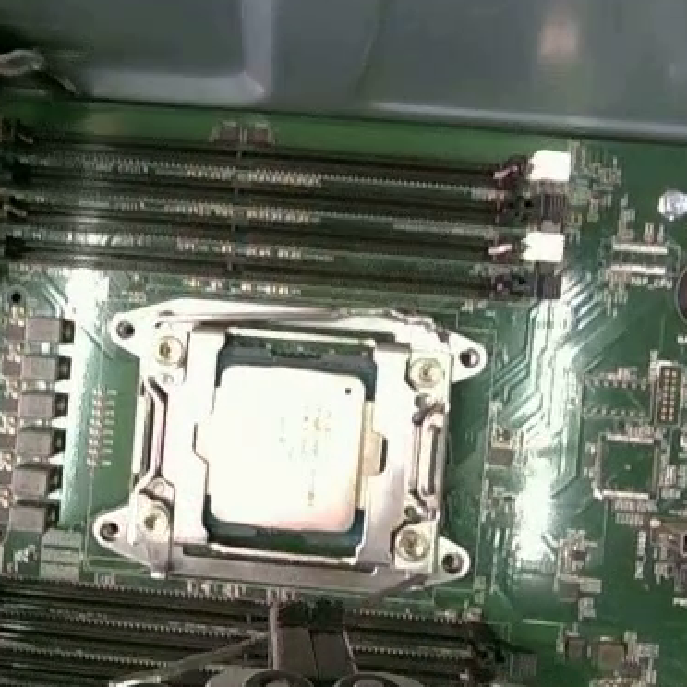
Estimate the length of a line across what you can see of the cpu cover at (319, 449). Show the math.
True span ≈ 8.3 cm
Edges: (134, 436), (446, 459)
Apparent span = sqrt((446 - 134)^2 + (459 - 436)^2) = 313 px
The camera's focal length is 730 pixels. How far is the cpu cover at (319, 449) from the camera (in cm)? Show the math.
Depth = focal length * true span / apparent span = 730 * 8.3 / 313 = 19.4 cm
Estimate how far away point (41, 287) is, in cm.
20.4
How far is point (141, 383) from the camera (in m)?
0.200
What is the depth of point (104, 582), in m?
0.202
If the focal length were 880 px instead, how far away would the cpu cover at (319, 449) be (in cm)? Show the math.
Depth = focal length * true span / apparent span = 880 * 8.3 / 313 = 23.3 cm
